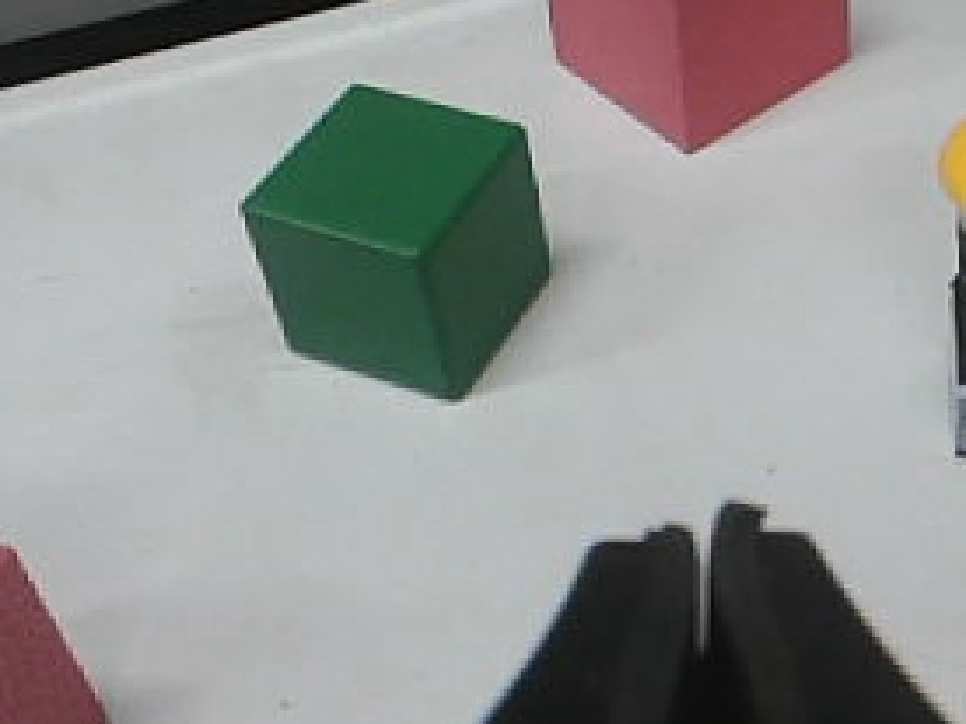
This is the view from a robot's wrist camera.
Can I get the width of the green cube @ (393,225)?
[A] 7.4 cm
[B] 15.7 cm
[A]

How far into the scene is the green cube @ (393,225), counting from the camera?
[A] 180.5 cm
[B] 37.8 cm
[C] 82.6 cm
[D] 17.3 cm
[B]

